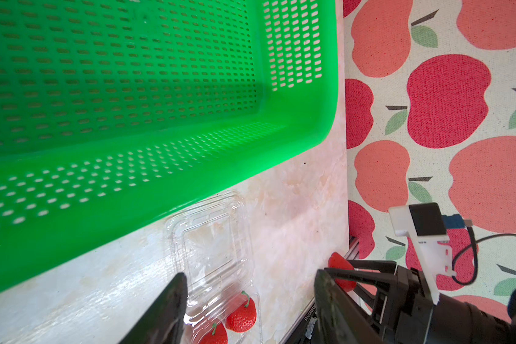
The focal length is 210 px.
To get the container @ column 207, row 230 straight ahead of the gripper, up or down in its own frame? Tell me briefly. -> It's down.
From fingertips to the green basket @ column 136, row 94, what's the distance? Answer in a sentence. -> The Euclidean distance from the gripper fingertips to the green basket is 16.9cm.
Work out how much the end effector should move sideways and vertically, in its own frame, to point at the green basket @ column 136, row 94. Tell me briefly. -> Go 9.8cm to the left and 5.8cm up.
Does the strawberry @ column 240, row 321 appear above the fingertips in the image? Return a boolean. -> False.
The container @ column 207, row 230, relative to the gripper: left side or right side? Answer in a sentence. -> The side of the gripper that the container @ column 207, row 230 is on is the left.
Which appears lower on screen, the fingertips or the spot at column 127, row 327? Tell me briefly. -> In the image, the spot at column 127, row 327 appears lower than the fingertips.
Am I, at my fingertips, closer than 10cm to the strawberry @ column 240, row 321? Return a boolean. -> False
